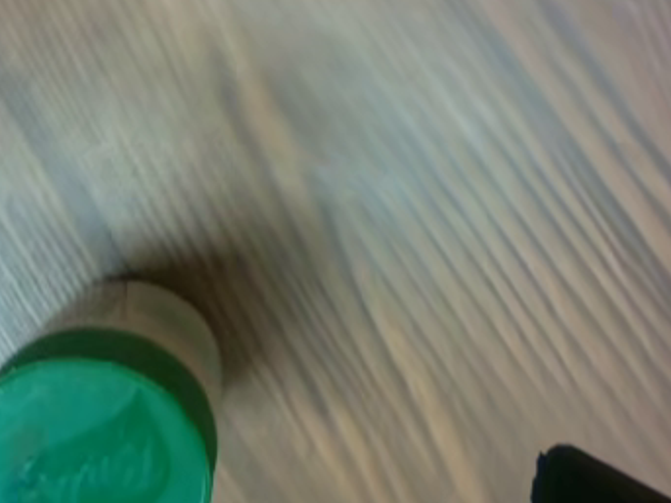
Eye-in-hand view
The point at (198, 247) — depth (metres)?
~0.227 m.
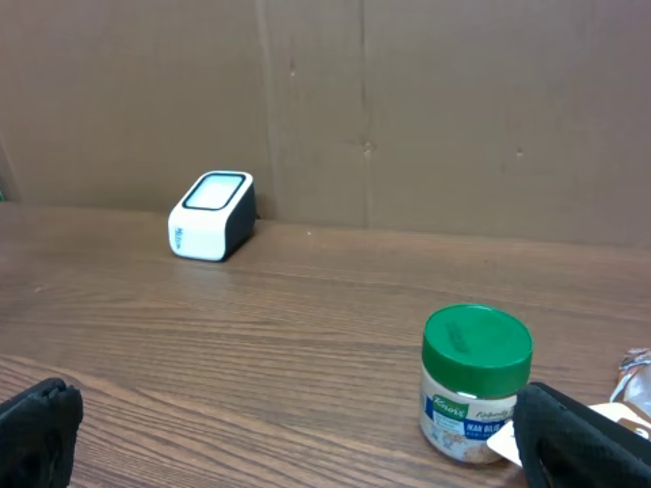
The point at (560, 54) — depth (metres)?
~0.495 m.
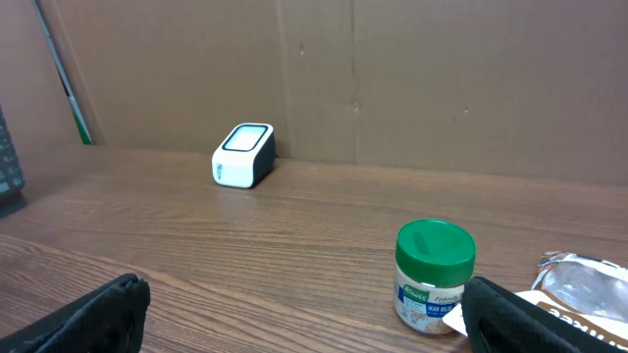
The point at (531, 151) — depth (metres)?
~0.529 m.
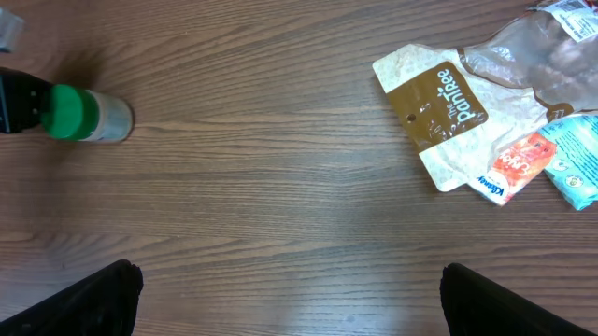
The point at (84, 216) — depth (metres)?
~0.464 m.
